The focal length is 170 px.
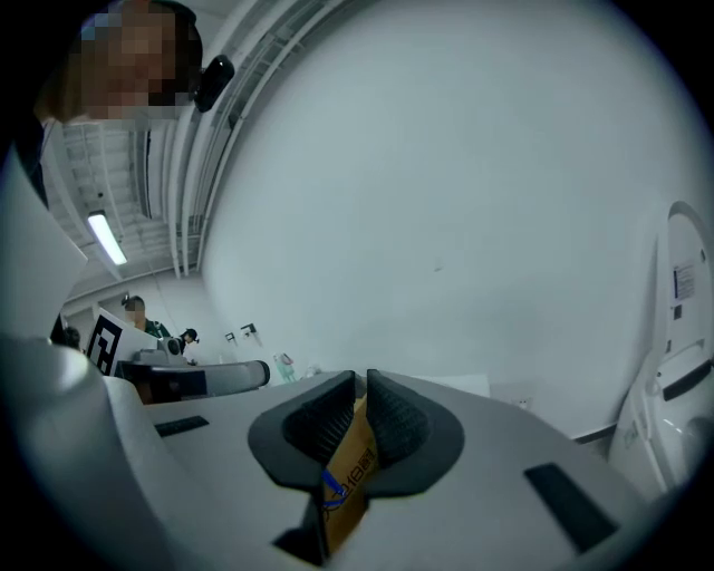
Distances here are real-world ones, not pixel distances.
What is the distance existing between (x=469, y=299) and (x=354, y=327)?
1.636 ft

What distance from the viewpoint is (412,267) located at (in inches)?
22.23

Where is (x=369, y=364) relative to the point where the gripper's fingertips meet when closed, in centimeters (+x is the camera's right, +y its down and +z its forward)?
(5.8, 32.5, 67.9)

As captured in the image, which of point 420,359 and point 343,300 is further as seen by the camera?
point 343,300

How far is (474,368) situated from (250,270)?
5.177 feet

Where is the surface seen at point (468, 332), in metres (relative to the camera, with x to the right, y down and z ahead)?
(0.369, 0.156, 0.508)

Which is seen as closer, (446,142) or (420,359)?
(446,142)

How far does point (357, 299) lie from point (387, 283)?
163mm

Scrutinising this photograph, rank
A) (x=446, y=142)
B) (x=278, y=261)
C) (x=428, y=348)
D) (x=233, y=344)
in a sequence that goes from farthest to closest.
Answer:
(x=233, y=344)
(x=278, y=261)
(x=428, y=348)
(x=446, y=142)

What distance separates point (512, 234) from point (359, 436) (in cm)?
89.2

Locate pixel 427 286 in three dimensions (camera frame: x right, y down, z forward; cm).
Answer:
(23.2, -0.4, 55.0)

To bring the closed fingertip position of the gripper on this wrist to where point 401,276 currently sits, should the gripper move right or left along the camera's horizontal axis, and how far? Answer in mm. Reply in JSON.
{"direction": "right", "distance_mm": 156}

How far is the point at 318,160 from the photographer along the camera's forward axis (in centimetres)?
65.2

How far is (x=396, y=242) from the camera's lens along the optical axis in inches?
22.51

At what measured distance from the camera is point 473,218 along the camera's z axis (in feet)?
1.388

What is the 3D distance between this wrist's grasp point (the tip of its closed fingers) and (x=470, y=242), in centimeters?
51.5

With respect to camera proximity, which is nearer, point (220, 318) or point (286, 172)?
point (286, 172)

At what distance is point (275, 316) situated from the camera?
1194mm

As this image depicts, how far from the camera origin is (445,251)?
0.492m

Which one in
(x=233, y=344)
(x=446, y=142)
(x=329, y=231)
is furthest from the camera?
(x=233, y=344)

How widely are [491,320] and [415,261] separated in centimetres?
31.9

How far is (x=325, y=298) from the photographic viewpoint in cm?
83.5

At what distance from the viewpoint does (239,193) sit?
1122mm

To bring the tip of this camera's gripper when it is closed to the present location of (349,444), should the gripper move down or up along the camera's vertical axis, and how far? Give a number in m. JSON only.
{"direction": "down", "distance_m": 0.547}

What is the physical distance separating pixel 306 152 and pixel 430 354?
1.066 meters

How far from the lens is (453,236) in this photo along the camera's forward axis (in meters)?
0.469

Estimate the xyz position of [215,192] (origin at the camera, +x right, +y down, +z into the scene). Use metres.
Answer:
(-1.584, -1.048, 1.382)
